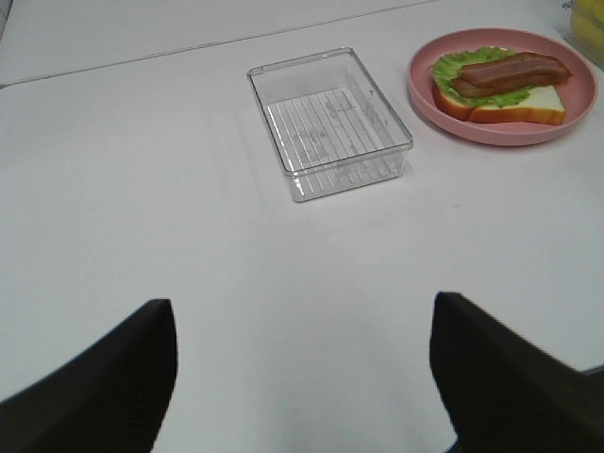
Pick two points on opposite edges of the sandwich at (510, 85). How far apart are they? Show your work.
Actual span ~ 13.3 cm
Edges: (434, 82), (554, 87)
Span in pixels = sqrt((554 - 434)**2 + (87 - 82)**2) = 120 px
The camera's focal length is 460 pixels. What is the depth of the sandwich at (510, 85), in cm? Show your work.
Depth = focal length * actual span / span in pixels = 460 * 13.3 / 120 = 51.0 cm
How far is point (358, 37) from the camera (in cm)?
68.0
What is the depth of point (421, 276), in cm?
41.2
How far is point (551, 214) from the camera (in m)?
0.448
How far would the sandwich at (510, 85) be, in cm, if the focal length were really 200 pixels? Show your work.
Depth = focal length * actual span / span in pixels = 200 * 13.3 / 120 = 22.2 cm
